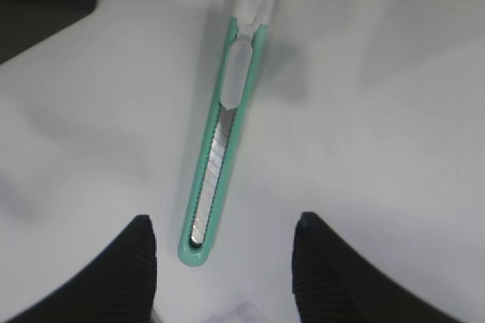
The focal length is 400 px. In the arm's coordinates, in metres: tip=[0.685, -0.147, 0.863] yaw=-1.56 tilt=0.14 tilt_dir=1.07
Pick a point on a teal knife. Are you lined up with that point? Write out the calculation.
Teal knife: pixel (222, 132)
Going straight down, the gripper lands at: (235, 149)
Gap right in the image ≈ -0.006 m
Gap up in the image ≈ 0.008 m
Image right, in the arm's axes = (cos(yaw), sin(yaw)) = (cos(-1.56), sin(-1.56)) = (0.011, -1.000)
Image up, in the arm's axes = (-sin(yaw), cos(yaw)) = (1.000, 0.011)
Move = gap right × image right + gap up × image up = -0.006 × (0.011, -1.000) + 0.008 × (1.000, 0.011) = (0.008, 0.006) m
New position = tip + move = (0.685, -0.147) + (0.008, 0.006) = (0.693, -0.141) m
Distance to move = √(0.008² + 0.006²) = 0.010 m
Lined up (within 0.02 m)? 0.010 < 0.02, so yes
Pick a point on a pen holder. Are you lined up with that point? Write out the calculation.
Pen holder: pixel (20, 9)
Going straight down, the gripper lands at: (235, 149)
Gap right in the image ≈ -0.068 m
Gap up in the image ≈ 0.061 m
Image right, in the arm's axes = (cos(yaw), sin(yaw)) = (cos(-1.56), sin(-1.56)) = (0.011, -1.000)
Image up, in the arm's axes = (-sin(yaw), cos(yaw)) = (1.000, 0.011)
Move = gap right × image right + gap up × image up = -0.068 × (0.011, -1.000) + 0.061 × (1.000, 0.011) = (0.060, 0.069) m
New position = tip + move = (0.685, -0.147) + (0.060, 0.069) = (0.745, -0.078) m
Distance to move = √(0.060² + 0.069²) = 0.091 m
Lined up (within 0.02 m)? 0.091 ≥ 0.02, so no
